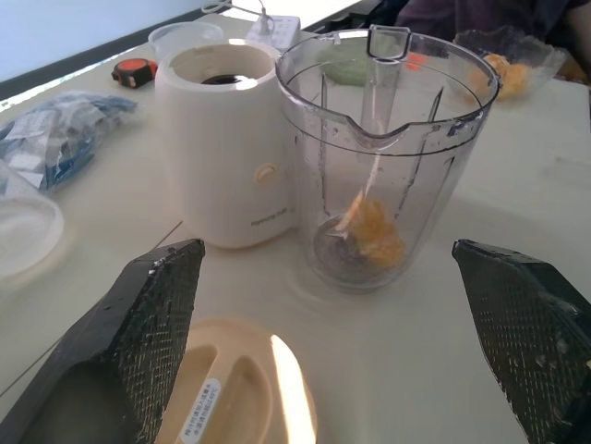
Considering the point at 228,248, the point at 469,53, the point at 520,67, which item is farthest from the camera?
the point at 520,67

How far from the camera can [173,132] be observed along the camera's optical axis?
0.922 ft

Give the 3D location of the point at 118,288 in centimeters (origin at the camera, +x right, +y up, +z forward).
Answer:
(-3.2, -1.2, 6.7)

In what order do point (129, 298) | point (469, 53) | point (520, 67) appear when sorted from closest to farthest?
point (129, 298)
point (469, 53)
point (520, 67)

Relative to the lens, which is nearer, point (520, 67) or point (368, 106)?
point (368, 106)

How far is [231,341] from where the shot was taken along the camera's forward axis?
0.27 metres

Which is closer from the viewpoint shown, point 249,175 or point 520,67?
point 249,175

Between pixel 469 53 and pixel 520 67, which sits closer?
pixel 469 53

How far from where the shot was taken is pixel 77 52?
2.468 ft

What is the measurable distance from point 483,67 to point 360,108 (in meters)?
0.10

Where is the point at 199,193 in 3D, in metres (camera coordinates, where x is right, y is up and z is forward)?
(-0.078, 0.024, 0.304)

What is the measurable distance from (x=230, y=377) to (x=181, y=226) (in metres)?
0.18

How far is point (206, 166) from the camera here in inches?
11.27

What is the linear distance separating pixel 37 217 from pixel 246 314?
0.797ft

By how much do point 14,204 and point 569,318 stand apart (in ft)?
1.50

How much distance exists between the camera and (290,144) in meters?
0.22

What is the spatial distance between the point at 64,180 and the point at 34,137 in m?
0.07

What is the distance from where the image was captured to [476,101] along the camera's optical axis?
0.715 ft

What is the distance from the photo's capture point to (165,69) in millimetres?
277

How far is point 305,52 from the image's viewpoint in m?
0.25

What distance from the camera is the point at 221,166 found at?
285 mm

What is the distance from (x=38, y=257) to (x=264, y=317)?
22.4 cm

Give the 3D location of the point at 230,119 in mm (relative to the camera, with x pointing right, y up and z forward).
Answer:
(-46, 74, 264)
